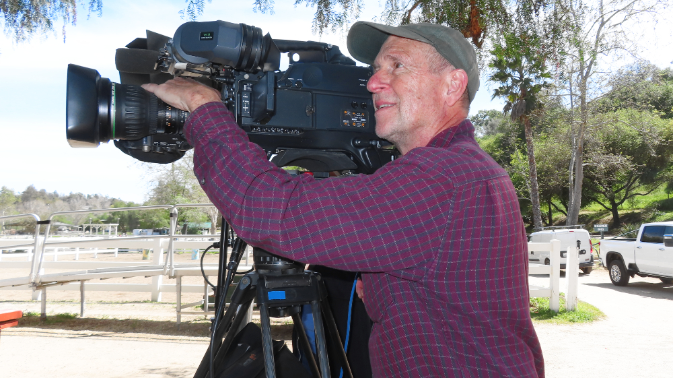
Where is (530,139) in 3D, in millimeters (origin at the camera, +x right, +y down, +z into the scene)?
(8631, -2214, 21109)

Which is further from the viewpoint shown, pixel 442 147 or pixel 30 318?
pixel 30 318

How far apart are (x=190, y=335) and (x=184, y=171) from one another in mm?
20098

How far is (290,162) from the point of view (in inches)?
62.1

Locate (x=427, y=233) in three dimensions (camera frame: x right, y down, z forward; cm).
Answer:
(20, 10, 106)

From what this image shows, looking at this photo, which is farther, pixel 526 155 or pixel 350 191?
pixel 526 155

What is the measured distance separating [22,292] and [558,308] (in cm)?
1114

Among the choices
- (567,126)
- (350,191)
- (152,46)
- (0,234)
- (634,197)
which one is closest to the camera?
(350,191)

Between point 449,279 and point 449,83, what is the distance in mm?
592

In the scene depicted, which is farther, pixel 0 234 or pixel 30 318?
pixel 0 234

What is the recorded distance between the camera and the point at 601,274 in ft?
47.1

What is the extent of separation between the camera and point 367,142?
5.31ft

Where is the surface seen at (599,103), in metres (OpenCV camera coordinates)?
(12.44, -4.04, 22.42)

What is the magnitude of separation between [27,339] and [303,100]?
578 cm

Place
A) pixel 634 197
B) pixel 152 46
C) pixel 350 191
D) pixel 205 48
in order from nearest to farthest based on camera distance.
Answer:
pixel 350 191, pixel 205 48, pixel 152 46, pixel 634 197

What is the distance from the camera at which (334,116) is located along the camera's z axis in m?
1.56

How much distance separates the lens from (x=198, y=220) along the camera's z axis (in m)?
30.4

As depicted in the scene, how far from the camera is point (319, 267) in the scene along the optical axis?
1.75m

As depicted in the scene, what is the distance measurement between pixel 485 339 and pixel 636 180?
1303 inches

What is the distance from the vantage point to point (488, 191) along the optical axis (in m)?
1.11

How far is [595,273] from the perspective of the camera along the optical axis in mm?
14602

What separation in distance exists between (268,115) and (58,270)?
10778 millimetres

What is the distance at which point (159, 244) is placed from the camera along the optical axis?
750 cm
